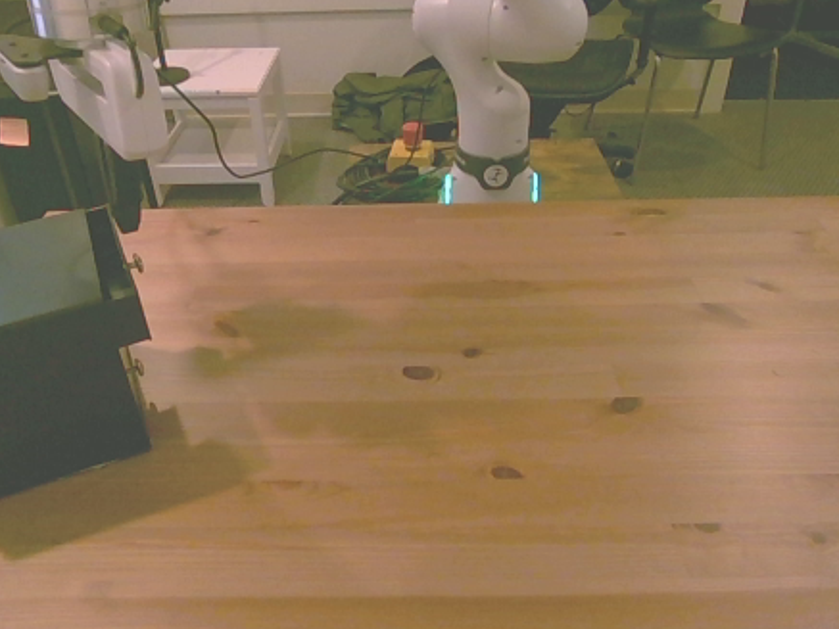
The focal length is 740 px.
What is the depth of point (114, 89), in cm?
53.0
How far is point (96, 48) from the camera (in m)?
0.543
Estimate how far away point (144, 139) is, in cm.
55.1
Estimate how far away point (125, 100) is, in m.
0.535
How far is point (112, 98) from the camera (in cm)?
53.4
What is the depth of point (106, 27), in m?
0.543
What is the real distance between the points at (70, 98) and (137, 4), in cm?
12.7
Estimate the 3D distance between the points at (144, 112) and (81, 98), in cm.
10.6
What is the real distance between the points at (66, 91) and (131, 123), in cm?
15.8
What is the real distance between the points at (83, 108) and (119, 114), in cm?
10.3
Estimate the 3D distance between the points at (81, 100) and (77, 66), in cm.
2.8
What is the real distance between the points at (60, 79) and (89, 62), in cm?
12.5
